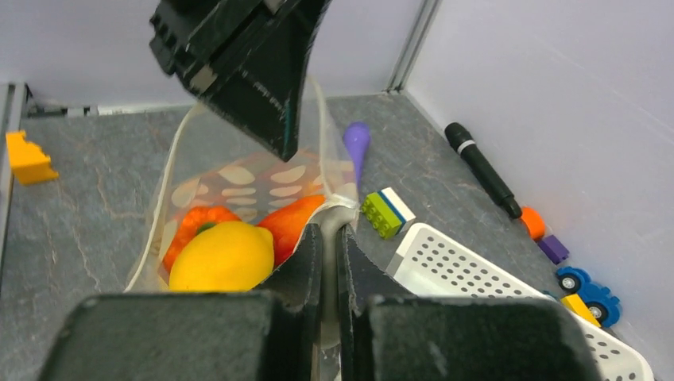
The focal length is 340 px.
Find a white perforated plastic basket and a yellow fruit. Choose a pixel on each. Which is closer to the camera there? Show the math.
White perforated plastic basket: pixel (436, 267), depth ~ 44.0 cm
Yellow fruit: pixel (223, 263), depth ~ 24.9 cm
Comparison: 24.9 < 44.0
Answer: yellow fruit
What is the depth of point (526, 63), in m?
0.574
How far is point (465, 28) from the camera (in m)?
0.667
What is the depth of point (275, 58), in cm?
17.5
